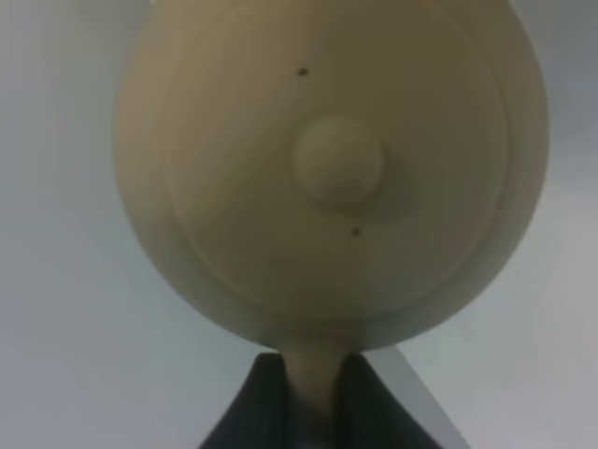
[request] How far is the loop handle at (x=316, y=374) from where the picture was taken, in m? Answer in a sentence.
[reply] The loop handle at (x=316, y=374) has a depth from the camera of 0.106 meters.
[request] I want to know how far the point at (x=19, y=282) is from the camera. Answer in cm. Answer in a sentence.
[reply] The camera sees the point at (x=19, y=282) at a depth of 26.8 centimeters.
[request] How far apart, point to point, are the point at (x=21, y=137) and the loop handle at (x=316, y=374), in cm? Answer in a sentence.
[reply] The segment joining the point at (x=21, y=137) and the loop handle at (x=316, y=374) has a length of 20.1 centimeters.
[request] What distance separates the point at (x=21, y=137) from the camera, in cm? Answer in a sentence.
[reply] Measured from the camera, the point at (x=21, y=137) is 25.1 centimeters away.
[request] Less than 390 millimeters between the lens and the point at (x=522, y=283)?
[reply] yep
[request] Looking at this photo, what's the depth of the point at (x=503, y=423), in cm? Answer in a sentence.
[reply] From the viewpoint of this photo, the point at (x=503, y=423) is 29.3 centimeters away.
